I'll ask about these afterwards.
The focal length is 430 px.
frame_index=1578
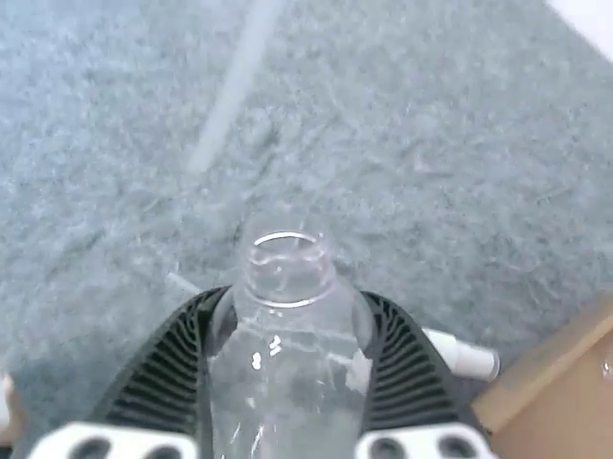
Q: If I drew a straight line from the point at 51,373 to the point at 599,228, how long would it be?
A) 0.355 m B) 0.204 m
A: A
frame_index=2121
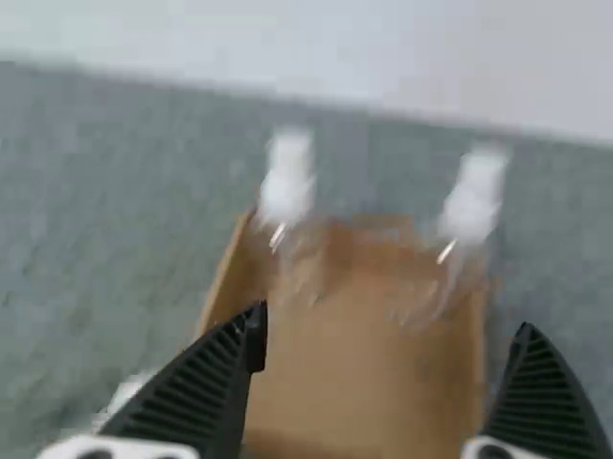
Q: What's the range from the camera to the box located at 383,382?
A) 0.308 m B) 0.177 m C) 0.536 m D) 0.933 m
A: A
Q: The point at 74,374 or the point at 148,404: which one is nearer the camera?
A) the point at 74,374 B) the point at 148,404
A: B
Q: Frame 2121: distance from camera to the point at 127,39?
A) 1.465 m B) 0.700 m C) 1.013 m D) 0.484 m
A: D
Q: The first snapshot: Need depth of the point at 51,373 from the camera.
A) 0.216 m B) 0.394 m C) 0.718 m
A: A
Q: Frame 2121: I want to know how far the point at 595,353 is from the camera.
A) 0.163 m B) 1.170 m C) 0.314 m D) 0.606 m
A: C
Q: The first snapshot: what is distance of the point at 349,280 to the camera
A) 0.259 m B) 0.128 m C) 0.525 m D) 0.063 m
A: A
